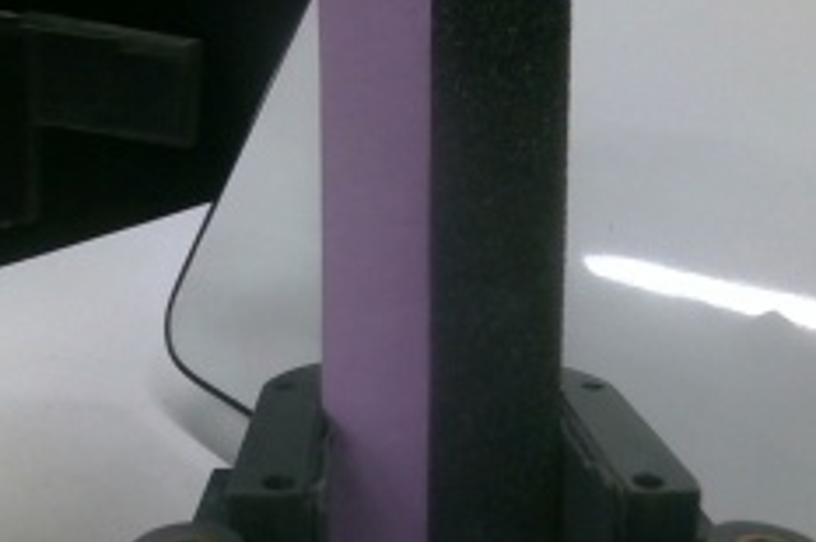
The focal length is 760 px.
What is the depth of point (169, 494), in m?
0.29
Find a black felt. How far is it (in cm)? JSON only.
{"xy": [499, 43], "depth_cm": 7.1}
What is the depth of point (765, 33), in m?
0.20
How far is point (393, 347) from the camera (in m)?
0.07
